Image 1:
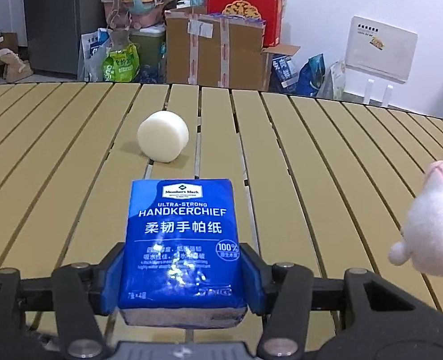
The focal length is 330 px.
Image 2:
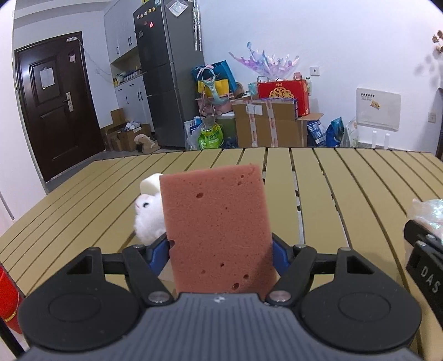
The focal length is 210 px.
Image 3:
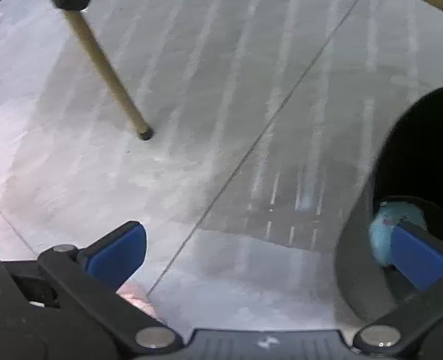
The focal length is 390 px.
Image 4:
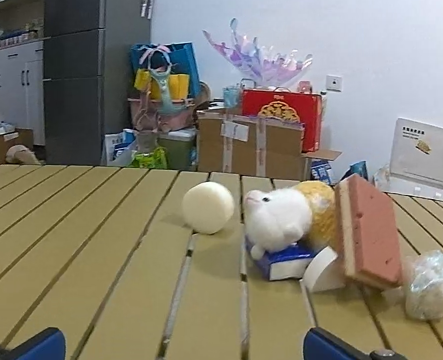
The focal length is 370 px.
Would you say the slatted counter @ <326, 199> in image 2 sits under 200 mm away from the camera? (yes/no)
No.
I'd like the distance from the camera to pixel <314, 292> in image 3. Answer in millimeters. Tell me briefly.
Roughly 484 mm from the viewpoint.
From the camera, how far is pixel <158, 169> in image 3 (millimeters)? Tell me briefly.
About 578 mm.
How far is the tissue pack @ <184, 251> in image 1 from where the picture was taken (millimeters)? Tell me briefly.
Depth: 137 mm.
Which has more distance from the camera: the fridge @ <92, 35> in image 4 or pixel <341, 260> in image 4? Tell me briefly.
It would be the fridge @ <92, 35> in image 4.
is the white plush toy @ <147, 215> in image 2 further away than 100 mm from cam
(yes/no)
Yes.
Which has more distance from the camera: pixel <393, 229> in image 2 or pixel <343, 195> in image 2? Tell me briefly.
Probably pixel <343, 195> in image 2.
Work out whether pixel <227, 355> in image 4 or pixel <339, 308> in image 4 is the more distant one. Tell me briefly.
Pixel <339, 308> in image 4.
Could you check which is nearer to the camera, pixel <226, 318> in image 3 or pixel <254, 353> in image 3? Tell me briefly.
The closer one is pixel <254, 353> in image 3.
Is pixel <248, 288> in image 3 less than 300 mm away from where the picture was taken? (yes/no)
No.
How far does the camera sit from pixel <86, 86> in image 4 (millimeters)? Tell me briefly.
Roughly 2139 mm from the viewpoint.
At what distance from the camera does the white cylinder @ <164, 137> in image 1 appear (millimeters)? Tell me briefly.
About 403 mm from the camera.
